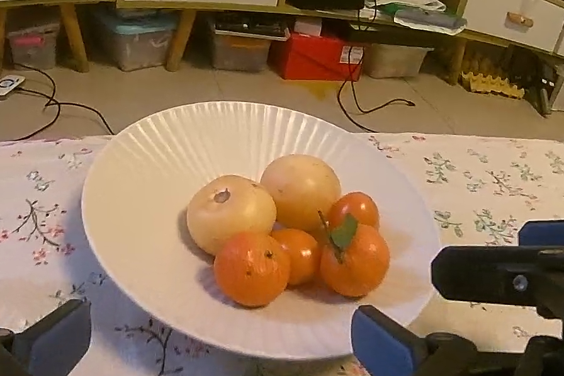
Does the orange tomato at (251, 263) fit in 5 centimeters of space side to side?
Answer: Yes
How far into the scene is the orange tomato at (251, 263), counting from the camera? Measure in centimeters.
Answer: 22.2 centimeters
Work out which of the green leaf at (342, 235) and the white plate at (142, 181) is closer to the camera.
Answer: The green leaf
